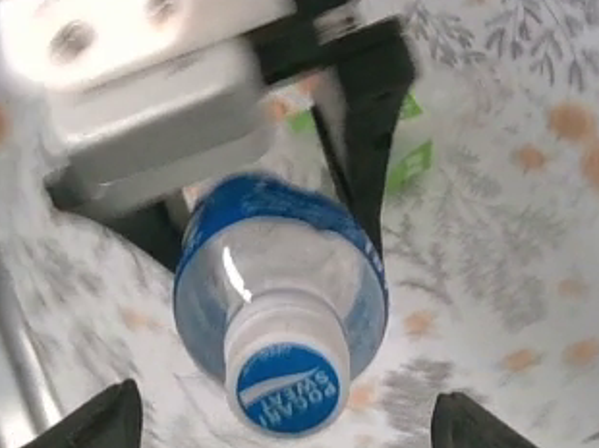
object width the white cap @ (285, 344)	2.9 centimeters
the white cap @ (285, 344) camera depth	17.6 centimeters
